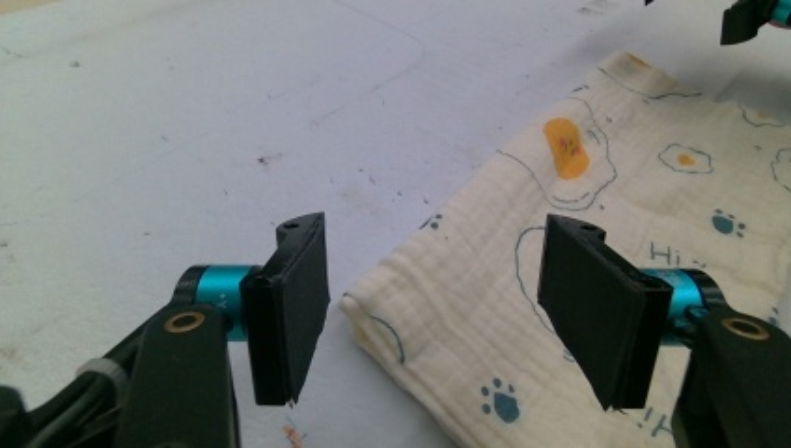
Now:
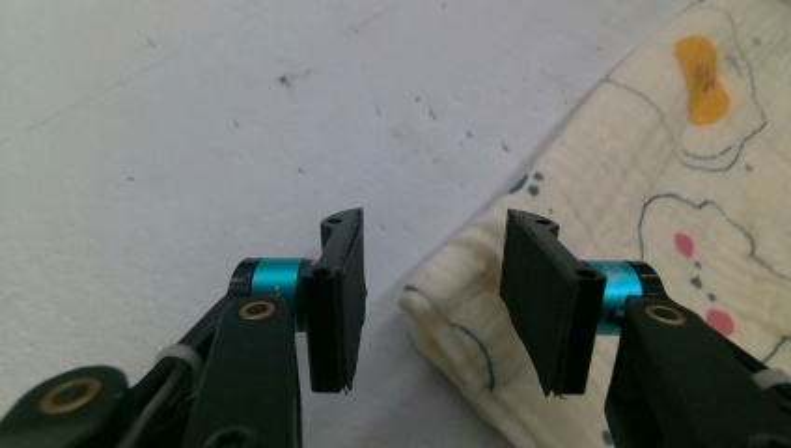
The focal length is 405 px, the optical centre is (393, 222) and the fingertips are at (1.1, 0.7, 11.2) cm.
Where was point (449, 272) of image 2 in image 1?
[371, 281]
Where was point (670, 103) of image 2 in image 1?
[539, 164]
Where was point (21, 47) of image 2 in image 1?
[69, 145]
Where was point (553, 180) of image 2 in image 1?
[448, 218]
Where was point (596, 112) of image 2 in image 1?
[483, 172]
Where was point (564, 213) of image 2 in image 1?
[456, 240]
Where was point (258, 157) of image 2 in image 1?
[241, 215]
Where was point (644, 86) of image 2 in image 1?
[520, 153]
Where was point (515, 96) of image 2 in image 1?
[435, 165]
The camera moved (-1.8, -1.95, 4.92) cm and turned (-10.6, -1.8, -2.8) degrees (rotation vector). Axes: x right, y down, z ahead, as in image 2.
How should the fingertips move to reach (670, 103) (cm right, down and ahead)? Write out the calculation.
Match in image 1: (539, 164)
Lens distortion: small
With the camera's turn undone = (539, 164) rotated by (10.6, 1.8, 2.8) degrees = (565, 91)
Disparity in x = 565 − 670 = -105 px
Pixels from centre = 565 − 393 = 172 px
Depth = (focal length × move right − pixels from centre × move ahead) ÷ disparity = (405 × (-1.8) − 172 × 4.92) ÷ (-105) = (-729 − 846.24) ÷ (-105) = -1575.24 ÷ (-105) = 15.0 cm
Right of the camera ≈ 10.4 cm
Down from the camera ≈ -4.5 cm
Offset = (right, down, depth) − fingertips = (10.4, -4.5, 15.0) − (1.1, 0.7, 11.2) = (9.3, -5.2, 3.8) cm
Between the fingers? no
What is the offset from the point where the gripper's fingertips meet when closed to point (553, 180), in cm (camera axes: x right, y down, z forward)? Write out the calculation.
Match in image 1: (448, 218)
Lens distortion: small
With the camera's turn undone = (448, 218) rotated by (10.6, 1.8, 2.8) degrees = (464, 145)
Disparity in x = 464 − 553 = -89 px
Pixels from centre = 464 − 393 = 71 px
Depth = (focal length × move right − pixels from centre × move ahead) ÷ disparity = (405 × (-1.8) − 71 × 4.92) ÷ (-89) = (-729 − 349.32) ÷ (-89) = -1078.32 ÷ (-89) = 12.1 cm
Right of the camera = (x − centre x) × depth ÷ focal length = (553 − 393) × 12.1 ÷ 405 = 4.8 cm
Down from the camera = (y − centre y) × depth ÷ focal length = (180 − 222) × 12.1 ÷ 405 = -1.3 cm
Offset = (right, down, depth) − fingertips = (4.8, -1.3, 12.1) − (1.1, 0.7, 11.2) = (3.7, -2.0, 0.9) cm
Between the fingers? maybe
